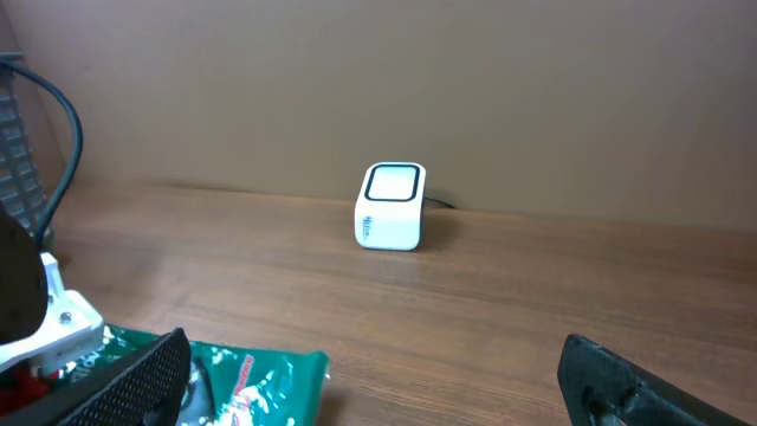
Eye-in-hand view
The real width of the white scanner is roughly 3.6 inches.
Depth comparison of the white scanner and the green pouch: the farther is the white scanner.
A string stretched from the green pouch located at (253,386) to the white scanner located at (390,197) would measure 12.0 inches.
